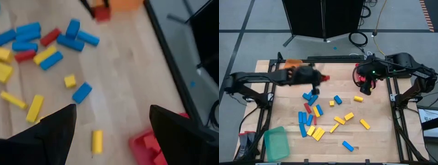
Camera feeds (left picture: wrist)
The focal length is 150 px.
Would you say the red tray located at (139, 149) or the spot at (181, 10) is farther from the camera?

The spot at (181, 10)

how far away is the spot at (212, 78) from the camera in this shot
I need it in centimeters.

157.8 centimeters

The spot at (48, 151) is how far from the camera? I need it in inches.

2.3 inches

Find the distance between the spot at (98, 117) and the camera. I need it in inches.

17.9 inches

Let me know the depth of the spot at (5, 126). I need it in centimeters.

39.9 centimeters

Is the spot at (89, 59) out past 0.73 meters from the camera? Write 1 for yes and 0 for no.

0

